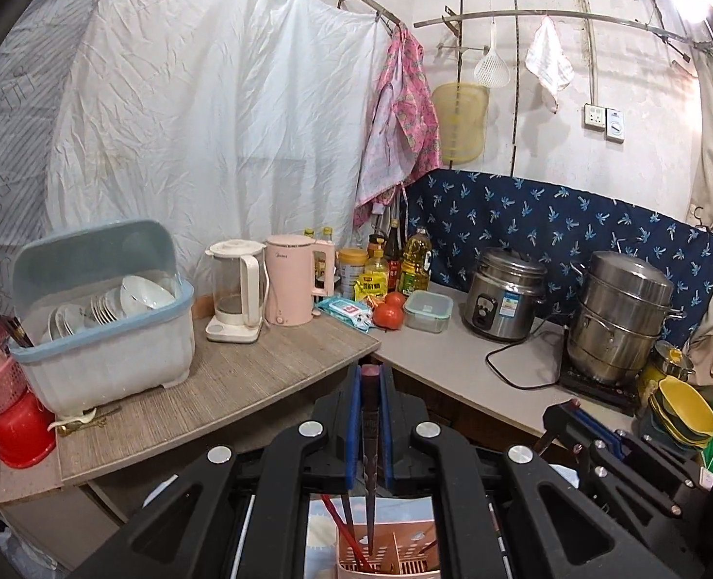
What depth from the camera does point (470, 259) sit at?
118.8 cm

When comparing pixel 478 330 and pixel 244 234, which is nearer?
pixel 244 234

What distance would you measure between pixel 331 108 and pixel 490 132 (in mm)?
672

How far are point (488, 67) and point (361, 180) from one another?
707 mm

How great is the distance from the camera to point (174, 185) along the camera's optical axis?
60.4 centimetres

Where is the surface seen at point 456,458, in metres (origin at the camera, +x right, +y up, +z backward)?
(0.024, -0.042, -0.062)

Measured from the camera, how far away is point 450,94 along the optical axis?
3.625 ft

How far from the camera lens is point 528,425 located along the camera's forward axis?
521 millimetres

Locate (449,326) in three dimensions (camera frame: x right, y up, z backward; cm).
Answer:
(30.6, -12.2, -94.5)

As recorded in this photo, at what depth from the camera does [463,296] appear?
122.7 centimetres

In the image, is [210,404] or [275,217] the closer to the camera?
[210,404]

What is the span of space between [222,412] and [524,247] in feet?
3.582

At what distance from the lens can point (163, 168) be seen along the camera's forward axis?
56.4cm

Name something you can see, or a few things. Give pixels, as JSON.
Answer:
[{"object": "pink basket", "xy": [394, 578]}]

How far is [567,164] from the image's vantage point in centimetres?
87.3

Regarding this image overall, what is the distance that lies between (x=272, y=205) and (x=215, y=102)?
0.375 metres

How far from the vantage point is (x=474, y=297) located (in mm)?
887

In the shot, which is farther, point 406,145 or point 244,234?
point 406,145
